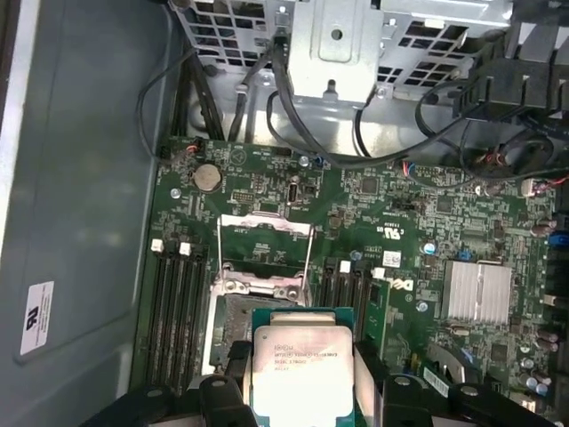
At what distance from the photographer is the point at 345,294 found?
261mm

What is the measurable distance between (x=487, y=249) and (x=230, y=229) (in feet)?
0.639

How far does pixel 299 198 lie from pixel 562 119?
0.168 metres

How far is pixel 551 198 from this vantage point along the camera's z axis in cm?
26.6

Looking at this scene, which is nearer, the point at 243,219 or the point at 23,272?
the point at 23,272

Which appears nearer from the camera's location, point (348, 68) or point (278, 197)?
point (348, 68)

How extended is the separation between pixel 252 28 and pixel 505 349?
290 mm

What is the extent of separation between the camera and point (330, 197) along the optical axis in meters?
0.268

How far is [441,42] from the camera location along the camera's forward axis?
215 millimetres

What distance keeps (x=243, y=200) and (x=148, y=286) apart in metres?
0.096

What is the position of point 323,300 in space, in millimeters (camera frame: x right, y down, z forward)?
(30, 61, 261)

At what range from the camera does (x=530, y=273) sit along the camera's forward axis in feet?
0.864

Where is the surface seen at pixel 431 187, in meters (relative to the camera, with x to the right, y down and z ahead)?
(0.113, -0.023, 0.265)

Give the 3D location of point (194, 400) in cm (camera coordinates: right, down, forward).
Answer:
(-2.6, 5.5, 10.5)

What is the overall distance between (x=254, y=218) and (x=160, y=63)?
13.3cm

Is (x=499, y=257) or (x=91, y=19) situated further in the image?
(x=499, y=257)

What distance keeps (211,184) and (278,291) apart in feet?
0.306

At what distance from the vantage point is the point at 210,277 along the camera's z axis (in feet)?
0.871

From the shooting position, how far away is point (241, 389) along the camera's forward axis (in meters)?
0.115

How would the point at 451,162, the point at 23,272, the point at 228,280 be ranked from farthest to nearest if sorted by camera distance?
the point at 451,162 → the point at 228,280 → the point at 23,272

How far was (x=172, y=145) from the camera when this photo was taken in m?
0.270

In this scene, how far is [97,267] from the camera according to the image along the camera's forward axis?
0.668ft

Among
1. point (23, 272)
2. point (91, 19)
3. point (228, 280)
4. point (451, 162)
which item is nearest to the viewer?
point (23, 272)
